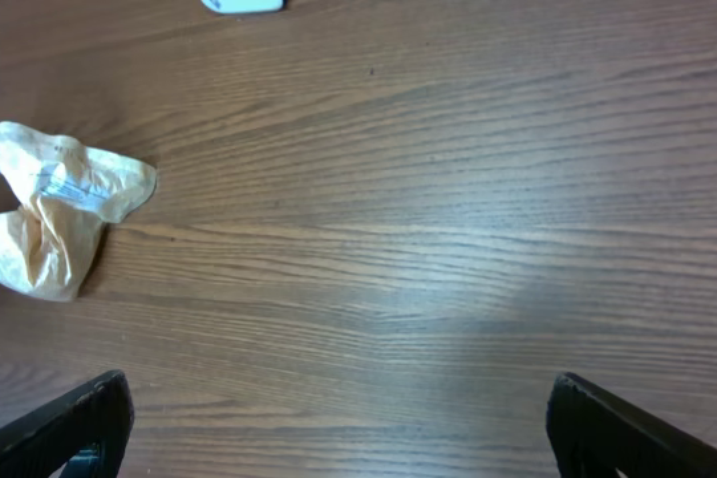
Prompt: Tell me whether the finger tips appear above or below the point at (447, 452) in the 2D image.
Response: above

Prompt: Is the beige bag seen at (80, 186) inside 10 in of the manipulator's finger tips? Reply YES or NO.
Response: NO

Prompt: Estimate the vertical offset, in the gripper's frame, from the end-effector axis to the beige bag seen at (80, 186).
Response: 2.3 in down

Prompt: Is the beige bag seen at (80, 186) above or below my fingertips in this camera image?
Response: above

